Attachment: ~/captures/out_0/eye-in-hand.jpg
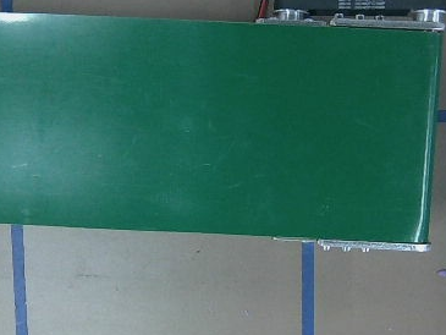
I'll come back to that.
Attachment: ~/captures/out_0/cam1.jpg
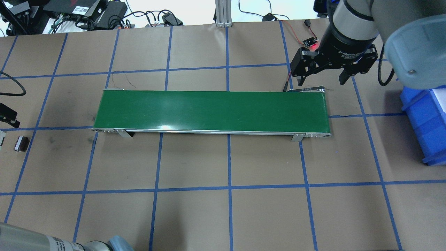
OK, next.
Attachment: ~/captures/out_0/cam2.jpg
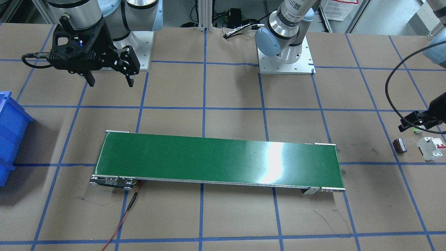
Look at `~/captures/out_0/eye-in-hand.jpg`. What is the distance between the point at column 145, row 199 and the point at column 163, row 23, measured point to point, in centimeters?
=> 12.5 centimetres.
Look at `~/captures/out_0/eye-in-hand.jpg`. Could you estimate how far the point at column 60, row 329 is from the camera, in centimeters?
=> 49.0 centimetres.
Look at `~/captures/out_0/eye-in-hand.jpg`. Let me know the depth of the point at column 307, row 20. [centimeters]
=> 40.4 centimetres.
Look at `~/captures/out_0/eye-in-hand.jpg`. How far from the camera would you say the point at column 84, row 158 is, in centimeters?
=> 41.2 centimetres.
